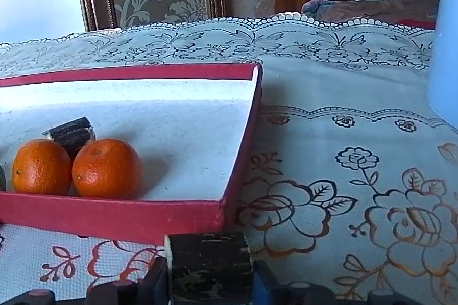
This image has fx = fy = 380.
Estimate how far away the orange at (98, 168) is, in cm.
22.6
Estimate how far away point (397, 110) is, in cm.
30.0
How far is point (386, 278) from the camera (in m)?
0.165
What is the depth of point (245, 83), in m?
0.325
